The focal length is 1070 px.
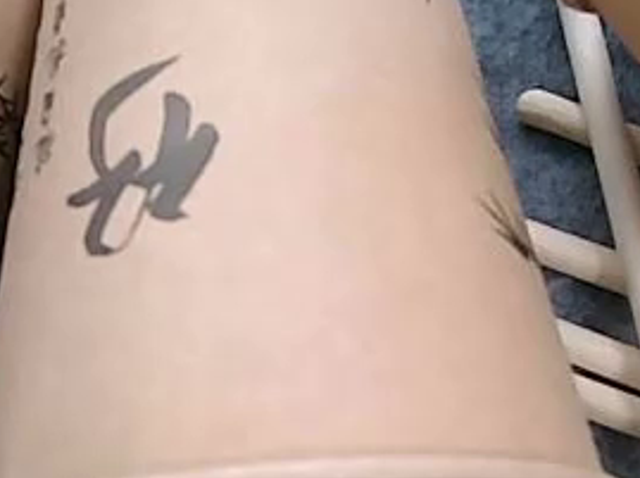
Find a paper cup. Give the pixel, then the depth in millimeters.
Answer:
[274, 165], 102 millimeters

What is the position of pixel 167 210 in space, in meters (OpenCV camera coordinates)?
(-0.014, -0.003, 0.100)

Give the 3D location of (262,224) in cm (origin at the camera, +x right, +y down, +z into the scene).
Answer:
(-0.5, -0.1, 9.8)

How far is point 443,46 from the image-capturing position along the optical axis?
4.90 inches

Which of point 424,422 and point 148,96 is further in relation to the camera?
point 148,96

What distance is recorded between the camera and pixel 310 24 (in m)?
0.113

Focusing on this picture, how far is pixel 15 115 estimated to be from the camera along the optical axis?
14.7cm

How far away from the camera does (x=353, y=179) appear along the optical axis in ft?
0.335

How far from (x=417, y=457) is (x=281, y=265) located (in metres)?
0.022

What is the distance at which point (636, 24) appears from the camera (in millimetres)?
124

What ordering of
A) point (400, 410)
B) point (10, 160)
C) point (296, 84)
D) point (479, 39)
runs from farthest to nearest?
point (479, 39), point (10, 160), point (296, 84), point (400, 410)

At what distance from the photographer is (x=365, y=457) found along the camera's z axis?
0.083 meters

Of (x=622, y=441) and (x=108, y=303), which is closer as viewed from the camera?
(x=108, y=303)

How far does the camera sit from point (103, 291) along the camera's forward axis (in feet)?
0.321

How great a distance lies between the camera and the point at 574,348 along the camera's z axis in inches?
5.92

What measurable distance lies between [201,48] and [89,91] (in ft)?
0.043

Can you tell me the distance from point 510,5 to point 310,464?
110mm

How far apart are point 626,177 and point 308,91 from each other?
6.4 cm
